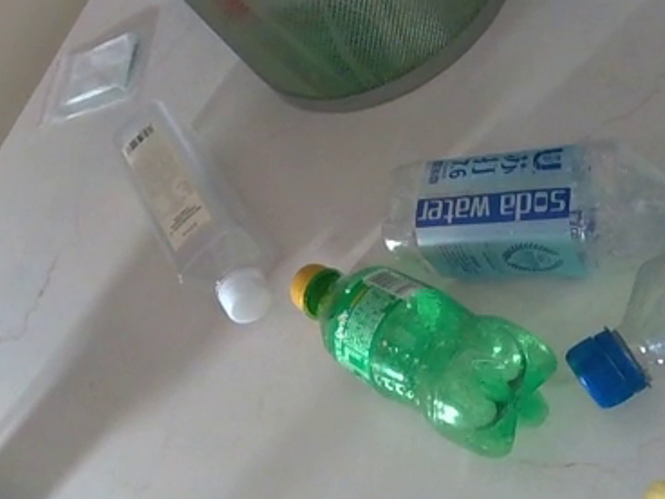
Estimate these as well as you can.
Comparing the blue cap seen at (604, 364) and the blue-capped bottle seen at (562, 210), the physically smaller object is the blue cap.
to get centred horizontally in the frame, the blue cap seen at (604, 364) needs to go left.
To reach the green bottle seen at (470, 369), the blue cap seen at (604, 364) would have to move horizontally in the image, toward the left.
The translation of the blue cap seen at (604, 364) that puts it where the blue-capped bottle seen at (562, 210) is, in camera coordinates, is 0.8 centimetres left, 6.7 centimetres up and 2.5 centimetres forward.
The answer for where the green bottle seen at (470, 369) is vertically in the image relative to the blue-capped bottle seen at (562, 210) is down.
